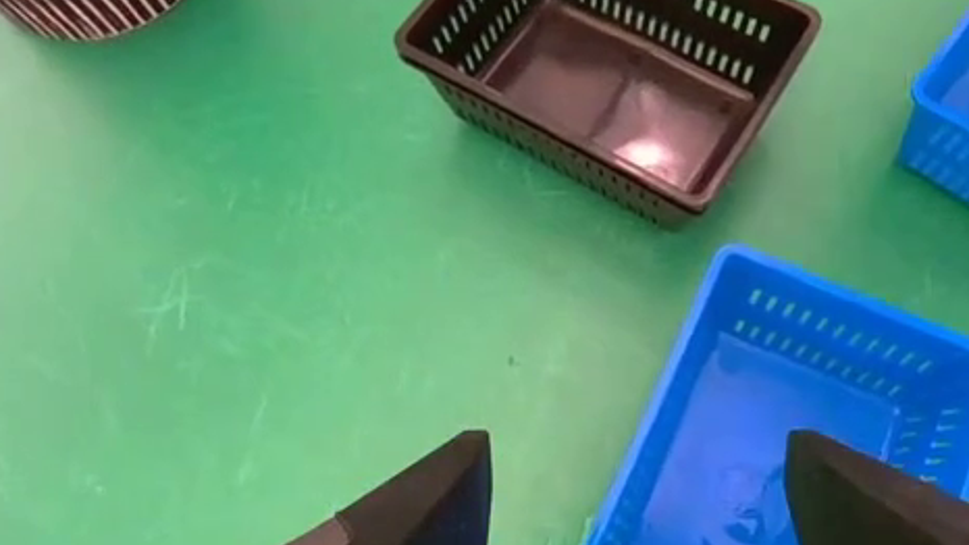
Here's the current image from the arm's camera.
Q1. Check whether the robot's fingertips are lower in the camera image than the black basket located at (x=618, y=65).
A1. Yes.

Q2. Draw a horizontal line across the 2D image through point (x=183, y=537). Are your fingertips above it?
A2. Yes.

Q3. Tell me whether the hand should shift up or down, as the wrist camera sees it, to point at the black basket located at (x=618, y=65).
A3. Up.

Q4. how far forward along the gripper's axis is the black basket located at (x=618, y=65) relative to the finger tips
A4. 0.283 m.

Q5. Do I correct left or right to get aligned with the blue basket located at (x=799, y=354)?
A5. Right.

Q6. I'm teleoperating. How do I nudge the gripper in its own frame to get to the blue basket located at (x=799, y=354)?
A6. Right by 0.086 m, then down by 0.046 m, then forward by 0.178 m.

